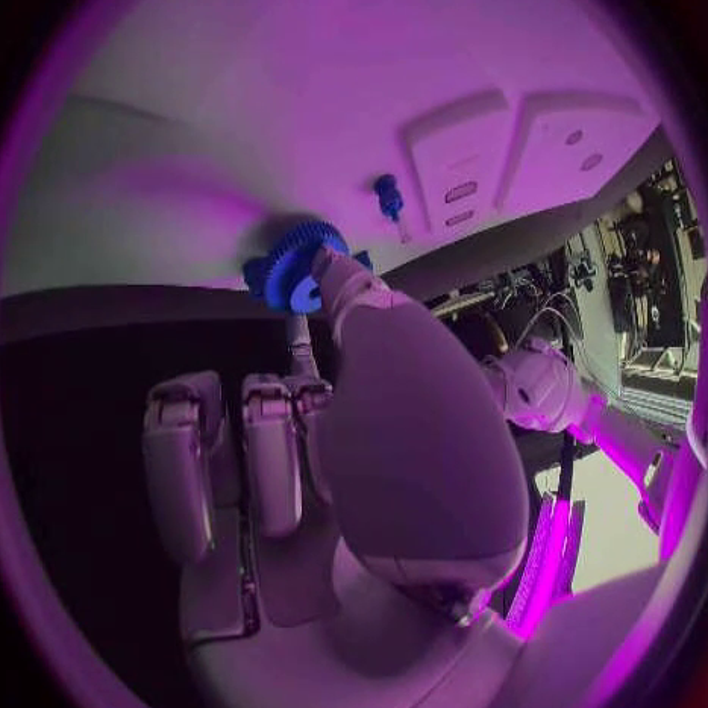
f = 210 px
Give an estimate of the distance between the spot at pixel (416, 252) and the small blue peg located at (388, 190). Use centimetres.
approx. 12.7 centimetres
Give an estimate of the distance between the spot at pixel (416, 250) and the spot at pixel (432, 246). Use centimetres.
approx. 2.0 centimetres
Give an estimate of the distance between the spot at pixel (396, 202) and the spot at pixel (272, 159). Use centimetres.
approx. 6.7 centimetres
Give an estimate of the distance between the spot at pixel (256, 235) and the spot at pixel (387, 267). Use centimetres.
approx. 16.3 centimetres
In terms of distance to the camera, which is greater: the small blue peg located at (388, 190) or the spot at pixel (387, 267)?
the spot at pixel (387, 267)
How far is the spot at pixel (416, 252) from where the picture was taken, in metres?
approx. 0.214 metres
